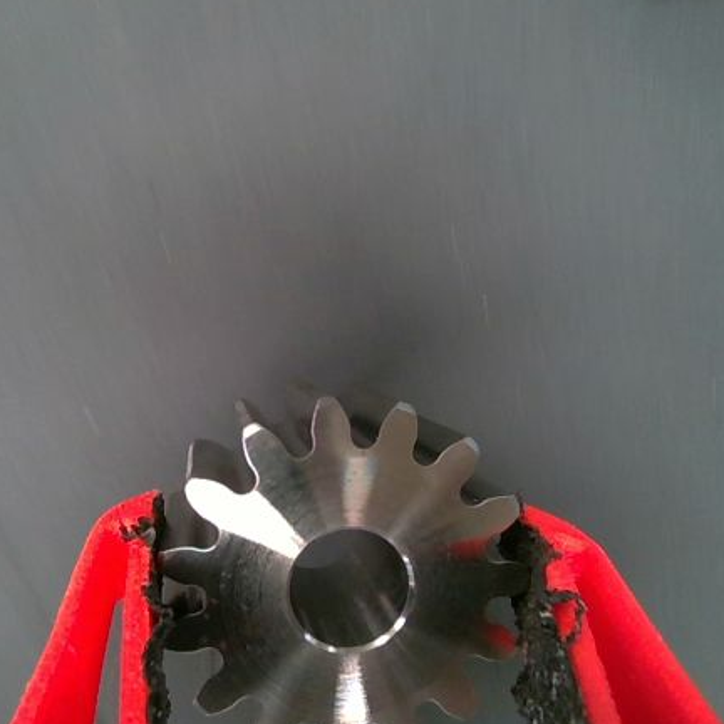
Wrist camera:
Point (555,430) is 0 cm above the work surface.
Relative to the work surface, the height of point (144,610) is 8 cm.
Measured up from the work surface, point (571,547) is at 8 cm.
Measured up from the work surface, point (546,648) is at 8 cm.
